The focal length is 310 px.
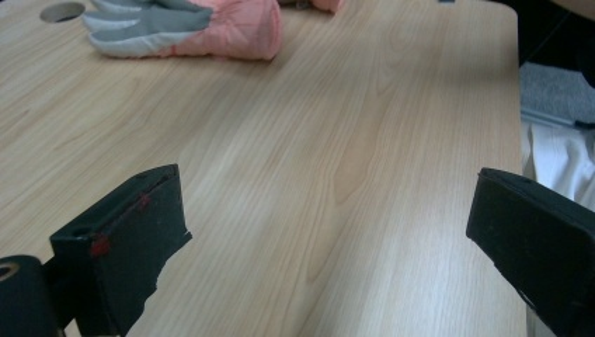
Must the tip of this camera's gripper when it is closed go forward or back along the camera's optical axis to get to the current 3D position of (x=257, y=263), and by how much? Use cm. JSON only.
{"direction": "forward", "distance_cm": 8.0}

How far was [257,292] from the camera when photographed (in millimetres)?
183

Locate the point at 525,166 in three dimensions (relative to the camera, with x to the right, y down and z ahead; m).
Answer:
(0.189, -0.002, 0.251)

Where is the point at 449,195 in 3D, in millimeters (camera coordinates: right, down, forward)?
(113, 20, 225)

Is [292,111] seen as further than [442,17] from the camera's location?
No

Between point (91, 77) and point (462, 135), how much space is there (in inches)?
13.77

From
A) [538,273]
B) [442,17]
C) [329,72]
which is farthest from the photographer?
[442,17]

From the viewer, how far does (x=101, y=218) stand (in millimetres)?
62

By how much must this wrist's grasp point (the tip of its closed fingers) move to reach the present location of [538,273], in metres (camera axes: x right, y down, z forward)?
(0.045, 0.016, -0.045)

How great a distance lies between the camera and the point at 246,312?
176mm

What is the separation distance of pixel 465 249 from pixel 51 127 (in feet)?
1.109

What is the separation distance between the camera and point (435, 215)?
0.216 metres

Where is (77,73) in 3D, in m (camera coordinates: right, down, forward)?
(-0.217, -0.094, 0.299)

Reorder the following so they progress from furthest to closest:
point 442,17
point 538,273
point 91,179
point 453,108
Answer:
point 442,17, point 453,108, point 91,179, point 538,273

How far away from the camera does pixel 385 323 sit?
174mm

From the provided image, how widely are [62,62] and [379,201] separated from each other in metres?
0.340

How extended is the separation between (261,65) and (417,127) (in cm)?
16.5

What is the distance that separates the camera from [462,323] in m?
0.175

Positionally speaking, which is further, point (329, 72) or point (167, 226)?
point (329, 72)

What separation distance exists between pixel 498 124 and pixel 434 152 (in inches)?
2.96

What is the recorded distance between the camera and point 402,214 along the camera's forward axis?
0.707ft

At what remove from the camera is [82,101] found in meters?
0.276

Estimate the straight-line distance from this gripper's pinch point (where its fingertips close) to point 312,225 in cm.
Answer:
10.1

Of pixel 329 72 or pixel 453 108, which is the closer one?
pixel 453 108

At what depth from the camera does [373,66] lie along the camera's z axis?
31.4 cm

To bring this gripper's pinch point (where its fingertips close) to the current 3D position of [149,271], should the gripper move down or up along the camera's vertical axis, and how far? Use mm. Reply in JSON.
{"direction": "down", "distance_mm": 17}

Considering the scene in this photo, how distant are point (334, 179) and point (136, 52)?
23.7 cm
